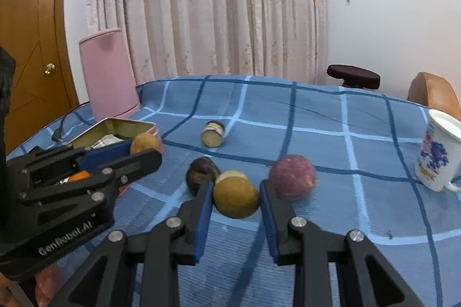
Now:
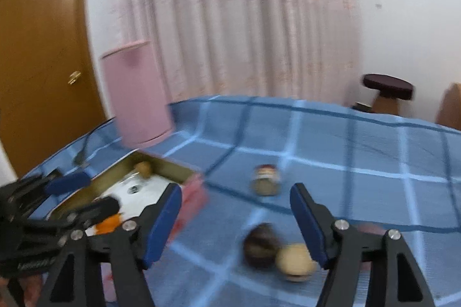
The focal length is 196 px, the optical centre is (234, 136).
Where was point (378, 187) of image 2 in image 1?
[317, 141]
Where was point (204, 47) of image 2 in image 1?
[172, 38]
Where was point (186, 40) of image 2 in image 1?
[155, 31]
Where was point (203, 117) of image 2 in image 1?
[164, 94]
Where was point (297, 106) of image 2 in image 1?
[246, 80]
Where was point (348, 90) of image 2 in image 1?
[312, 80]
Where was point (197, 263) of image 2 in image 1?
[152, 197]
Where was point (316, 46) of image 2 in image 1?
[282, 38]
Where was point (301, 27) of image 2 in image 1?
[267, 19]
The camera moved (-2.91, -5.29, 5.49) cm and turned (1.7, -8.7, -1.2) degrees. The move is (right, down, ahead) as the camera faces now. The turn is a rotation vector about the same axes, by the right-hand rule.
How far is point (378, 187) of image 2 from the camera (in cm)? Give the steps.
Match in image 1: (317, 141)
Lens distortion: too large to triangulate
Estimated depth ≈ 21.6 cm
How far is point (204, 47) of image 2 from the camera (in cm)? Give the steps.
Match in image 1: (172, 38)
Lens distortion: too large to triangulate
Estimated depth ≈ 100.4 cm
